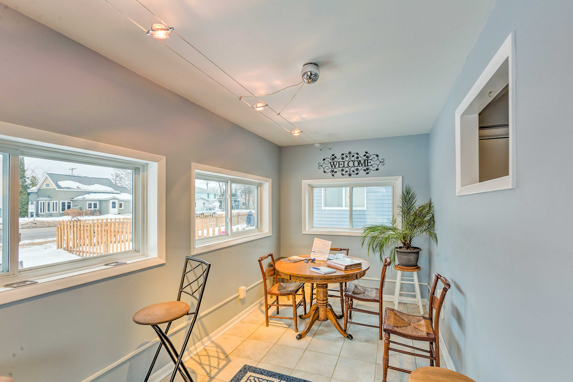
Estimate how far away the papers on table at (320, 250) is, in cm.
351.4
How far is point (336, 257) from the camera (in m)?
3.500
